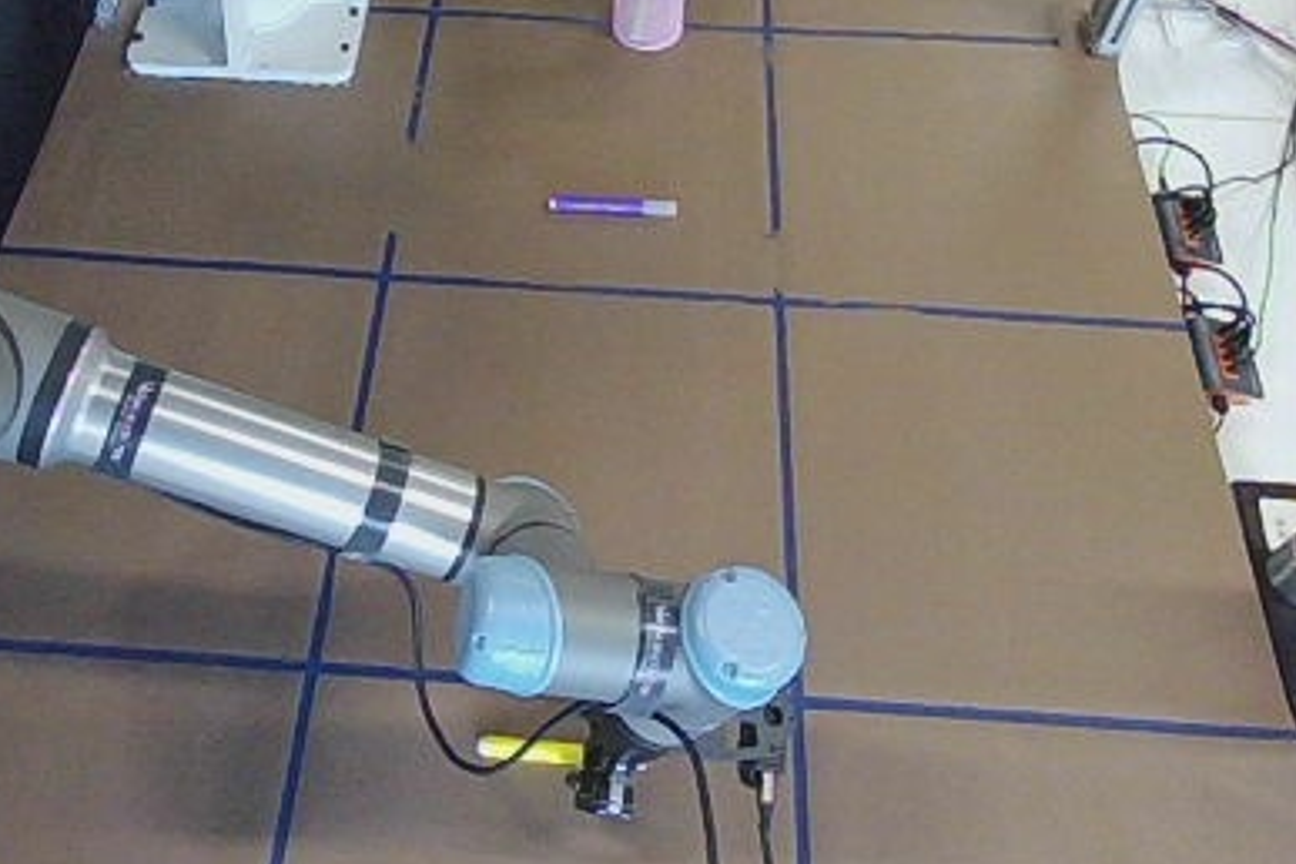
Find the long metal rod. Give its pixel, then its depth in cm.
(1250, 28), 158.9 cm
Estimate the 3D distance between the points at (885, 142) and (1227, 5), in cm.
64.3
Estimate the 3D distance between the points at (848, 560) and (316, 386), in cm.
51.6
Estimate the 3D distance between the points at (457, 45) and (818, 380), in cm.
59.1
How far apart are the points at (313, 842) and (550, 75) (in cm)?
85.4
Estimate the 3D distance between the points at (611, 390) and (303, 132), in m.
0.47
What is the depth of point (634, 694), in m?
0.71
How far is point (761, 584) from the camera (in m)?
0.72
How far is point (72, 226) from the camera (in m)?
1.29
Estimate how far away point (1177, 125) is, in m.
1.52
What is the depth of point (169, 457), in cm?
76.0
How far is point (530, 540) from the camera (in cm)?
77.2
